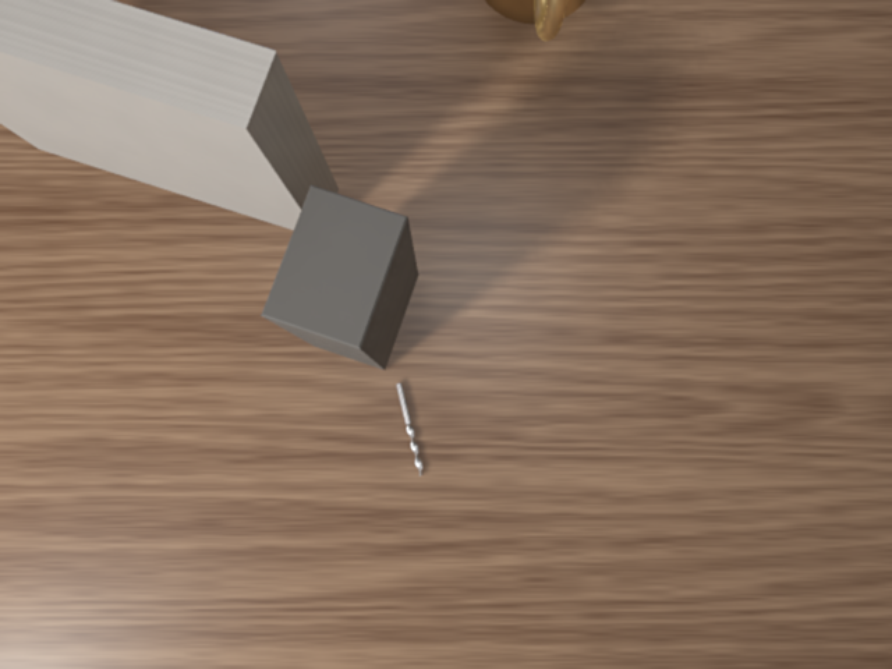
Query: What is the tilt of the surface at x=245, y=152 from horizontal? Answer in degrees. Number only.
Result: 90
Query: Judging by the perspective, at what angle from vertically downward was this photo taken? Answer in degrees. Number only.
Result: 8
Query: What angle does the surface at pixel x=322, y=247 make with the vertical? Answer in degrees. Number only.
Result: 90
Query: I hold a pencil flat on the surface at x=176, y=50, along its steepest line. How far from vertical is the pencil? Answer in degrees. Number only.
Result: 90
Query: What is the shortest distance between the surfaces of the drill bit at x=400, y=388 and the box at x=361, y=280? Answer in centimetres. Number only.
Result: 1
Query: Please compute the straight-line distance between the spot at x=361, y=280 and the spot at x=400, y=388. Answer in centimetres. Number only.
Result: 11
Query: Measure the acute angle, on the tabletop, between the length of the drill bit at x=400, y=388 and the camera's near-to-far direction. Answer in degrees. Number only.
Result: 15
